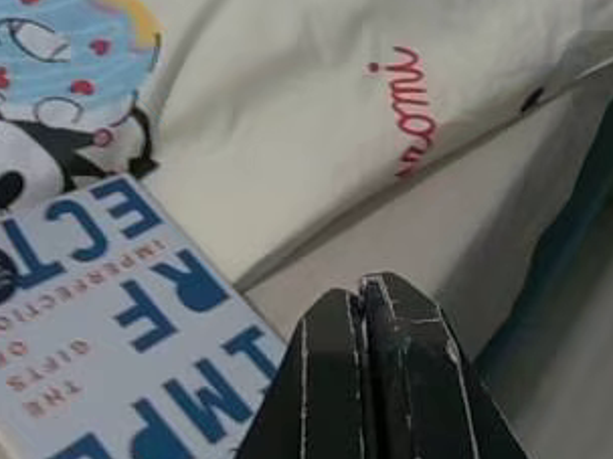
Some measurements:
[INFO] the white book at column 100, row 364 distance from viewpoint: 0.40 m
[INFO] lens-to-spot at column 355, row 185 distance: 0.47 m
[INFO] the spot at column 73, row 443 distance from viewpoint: 0.37 m
